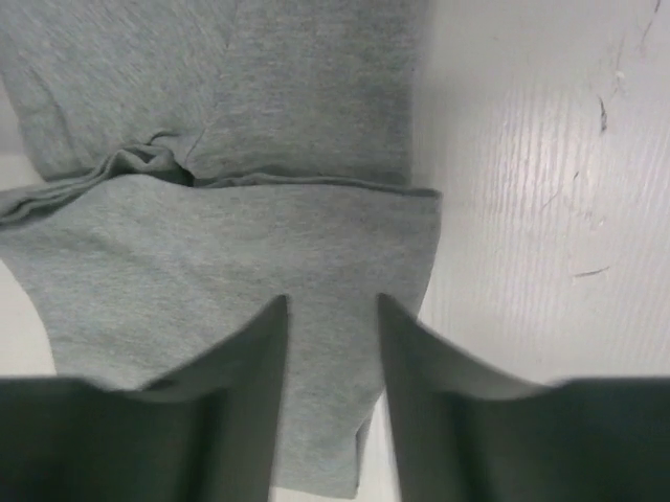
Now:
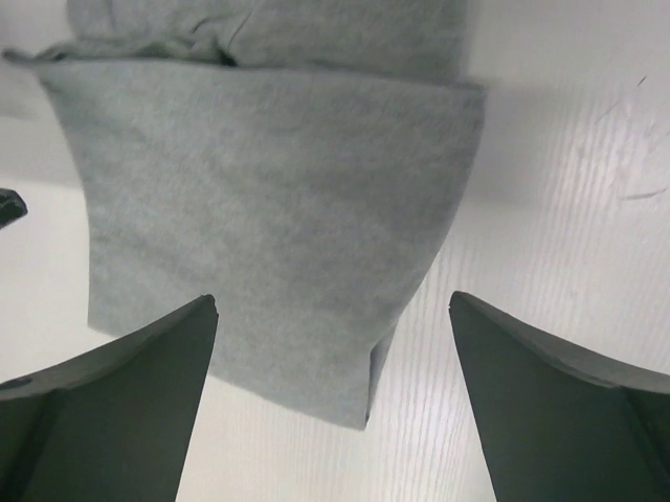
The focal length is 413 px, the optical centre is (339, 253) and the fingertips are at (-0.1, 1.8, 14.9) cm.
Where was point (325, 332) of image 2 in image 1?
[309, 418]
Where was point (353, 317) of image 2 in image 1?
[335, 403]
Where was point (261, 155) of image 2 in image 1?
[230, 256]
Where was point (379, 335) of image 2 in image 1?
[361, 419]
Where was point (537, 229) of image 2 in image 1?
[498, 305]
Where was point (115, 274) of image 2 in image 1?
[82, 372]
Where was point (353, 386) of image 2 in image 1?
[341, 465]
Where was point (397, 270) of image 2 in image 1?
[373, 358]
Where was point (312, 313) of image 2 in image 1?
[295, 401]
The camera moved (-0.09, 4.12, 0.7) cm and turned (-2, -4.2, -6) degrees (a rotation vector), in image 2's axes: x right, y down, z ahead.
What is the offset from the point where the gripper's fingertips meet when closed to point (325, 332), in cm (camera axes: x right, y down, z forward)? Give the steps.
Same point in image 1: (309, 418)
Lens distortion: small
With the camera's turn undone = (309, 418) rotated by (2, 4.2, 6) degrees = (323, 399)
Shift in y = 399 - 332 = 67 px
Pixels from centre = 399 - 253 = 146 px
Depth = (focal length * move down - pixels from centre * move ahead) / shift = (413 * 4.12 - 146 * 0.7) / 67 = (1701.56 - 102.2) / 67 = 1599.36 / 67 = 23.9 cm
Right of the camera = (x - centre x) * depth / focal length = (325 - 339) * 23.9 / 413 = -0.8 cm
Down from the camera = (y - centre y) * depth / focal length = (332 - 253) * 23.9 / 413 = 4.6 cm
From the fingertips = (right, down, depth) - fingertips = (-0.8, 4.6, 23.9) - (-0.1, 1.8, 14.9) = (-0.7, 2.8, 9.0) cm
Between the fingers? no
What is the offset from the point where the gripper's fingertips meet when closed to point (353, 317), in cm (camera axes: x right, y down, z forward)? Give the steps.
Same point in image 1: (335, 403)
Lens distortion: small
With the camera's turn undone = (335, 403) rotated by (2, 4.2, 6) degrees = (350, 387)
Shift in y = 387 - 317 = 70 px
Pixels from centre = 387 - 253 = 134 px
Depth = (focal length * move down - pixels from centre * move ahead) / shift = (413 * 4.12 - 134 * 0.7) / 70 = (1701.56 - 93.8) / 70 = 1607.76 / 70 = 23.0 cm
Right of the camera = (x - centre x) * depth / focal length = (353 - 339) * 23.0 / 413 = 0.8 cm
Down from the camera = (y - centre y) * depth / focal length = (317 - 253) * 23.0 / 413 = 3.6 cm
From the fingertips = (right, down, depth) - fingertips = (0.8, 3.6, 23.0) - (-0.1, 1.8, 14.9) = (0.9, 1.8, 8.1) cm
Between the fingers? no
